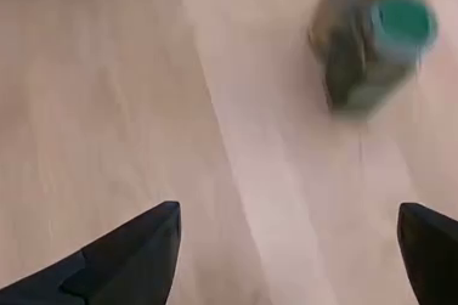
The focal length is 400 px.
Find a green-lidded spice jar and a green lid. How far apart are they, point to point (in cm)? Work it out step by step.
Green-lidded spice jar: pixel (384, 38), depth ≈ 23.9 cm
Green lid: pixel (402, 15), depth ≈ 24.2 cm
Offset in the image plane ≈ 2.0 cm
Depth offset = 24.2 − 23.9 = 0.3 cm
Straight-line distance = √(offset in the image plane² + depth offset²) = √(2.0² + 0.3²) = 2.0 cm
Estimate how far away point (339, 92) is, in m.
0.31
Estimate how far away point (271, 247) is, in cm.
29.8
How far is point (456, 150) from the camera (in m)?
0.34
